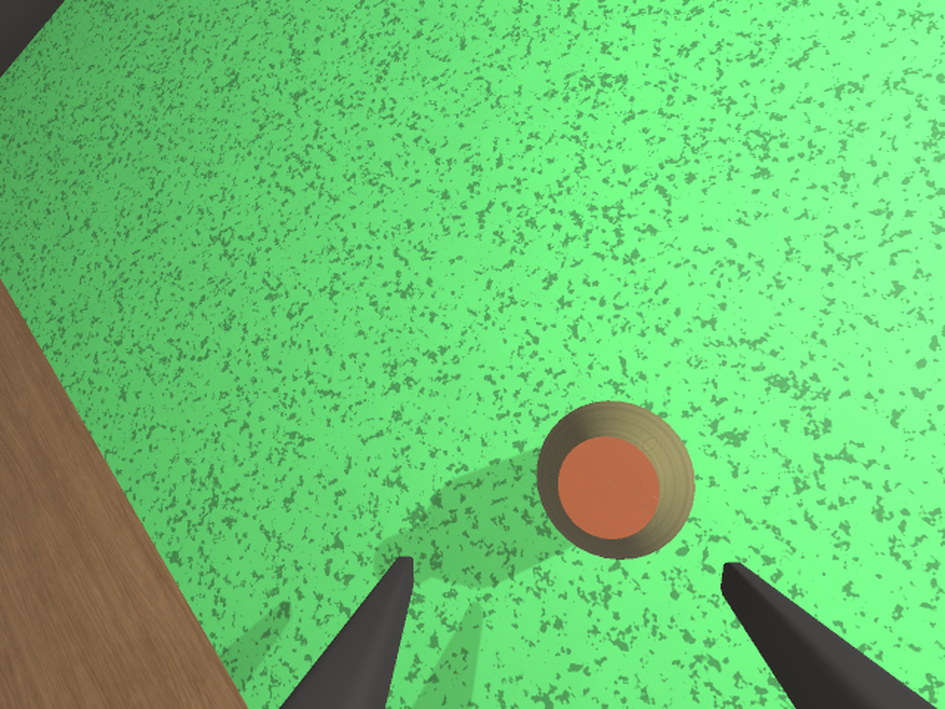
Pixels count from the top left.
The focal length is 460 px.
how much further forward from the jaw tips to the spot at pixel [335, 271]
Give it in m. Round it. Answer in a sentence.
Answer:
Projected onto the approach axis, the distance from the fingertips to the spot at pixel [335, 271] comes to 0.32 m.
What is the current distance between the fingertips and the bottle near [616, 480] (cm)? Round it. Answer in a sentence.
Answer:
The straight-line distance between the gripper tips and the bottle near [616, 480] is 3 cm.
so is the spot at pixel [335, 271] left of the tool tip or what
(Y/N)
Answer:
Y.
